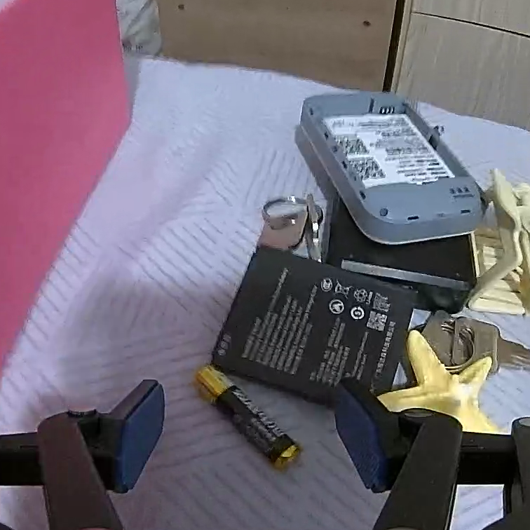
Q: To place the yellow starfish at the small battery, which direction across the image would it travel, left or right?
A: left
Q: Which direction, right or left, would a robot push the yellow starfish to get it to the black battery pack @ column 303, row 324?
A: left
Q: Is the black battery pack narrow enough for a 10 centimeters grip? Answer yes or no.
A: Yes.
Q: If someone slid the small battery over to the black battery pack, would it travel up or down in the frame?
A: up
